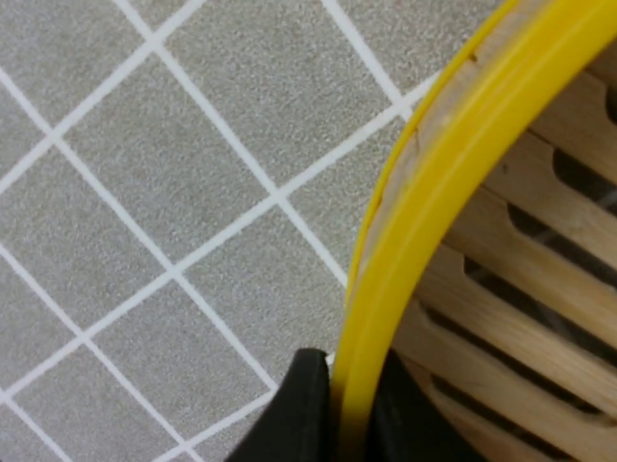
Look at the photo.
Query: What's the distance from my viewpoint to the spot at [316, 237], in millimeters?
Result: 158 mm.
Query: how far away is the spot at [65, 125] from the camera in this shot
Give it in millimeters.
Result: 162 mm or so.
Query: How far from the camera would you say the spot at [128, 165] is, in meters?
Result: 0.162 m from the camera.
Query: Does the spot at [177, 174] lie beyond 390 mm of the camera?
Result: No
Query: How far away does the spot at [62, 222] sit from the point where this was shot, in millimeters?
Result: Somewhere near 172 mm.
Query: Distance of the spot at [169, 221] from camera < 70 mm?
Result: No
